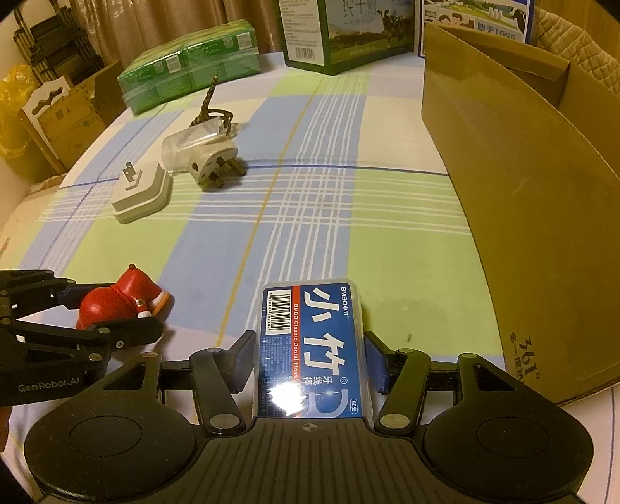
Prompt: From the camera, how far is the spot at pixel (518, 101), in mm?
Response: Estimated at 103 mm.

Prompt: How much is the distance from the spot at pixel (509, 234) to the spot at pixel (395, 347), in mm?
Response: It's about 98 mm.

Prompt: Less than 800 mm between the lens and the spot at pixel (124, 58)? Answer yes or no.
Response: no

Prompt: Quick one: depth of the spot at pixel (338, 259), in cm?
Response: Around 20.5 cm.

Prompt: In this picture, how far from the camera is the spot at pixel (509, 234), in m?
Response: I'd estimate 0.142 m.

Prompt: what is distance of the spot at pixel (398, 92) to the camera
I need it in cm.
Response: Maybe 35.5 cm.

